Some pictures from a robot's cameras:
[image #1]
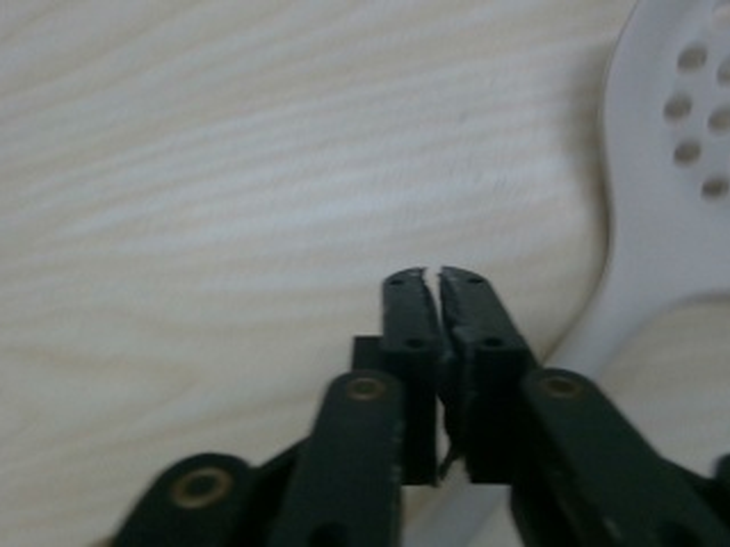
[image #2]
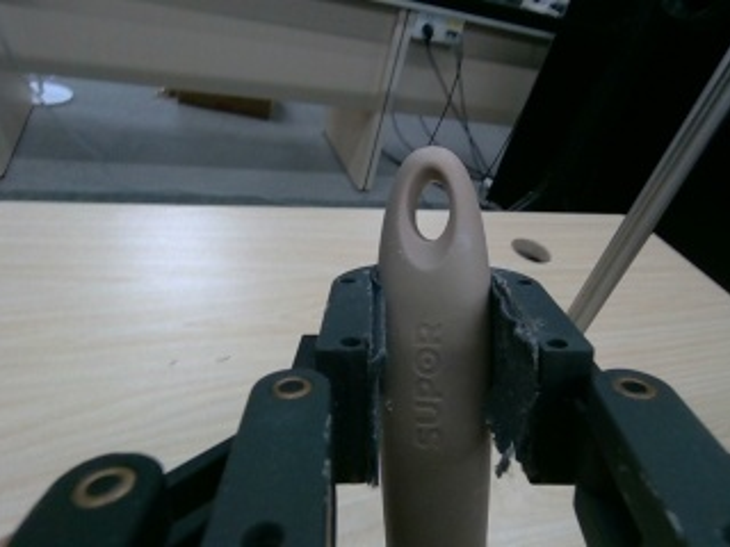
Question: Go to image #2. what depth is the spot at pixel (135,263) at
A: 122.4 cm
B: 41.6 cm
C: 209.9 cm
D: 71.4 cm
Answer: B

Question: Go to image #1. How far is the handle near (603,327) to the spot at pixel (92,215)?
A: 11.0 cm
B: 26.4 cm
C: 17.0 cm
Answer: C

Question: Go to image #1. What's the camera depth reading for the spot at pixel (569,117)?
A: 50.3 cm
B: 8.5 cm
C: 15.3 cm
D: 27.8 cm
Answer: C

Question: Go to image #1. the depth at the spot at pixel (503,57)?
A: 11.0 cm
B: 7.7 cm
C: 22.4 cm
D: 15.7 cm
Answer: D

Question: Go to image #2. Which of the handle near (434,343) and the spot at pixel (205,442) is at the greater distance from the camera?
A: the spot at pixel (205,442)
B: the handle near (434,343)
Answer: A

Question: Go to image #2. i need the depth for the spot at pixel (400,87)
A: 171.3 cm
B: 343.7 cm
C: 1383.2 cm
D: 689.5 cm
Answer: A

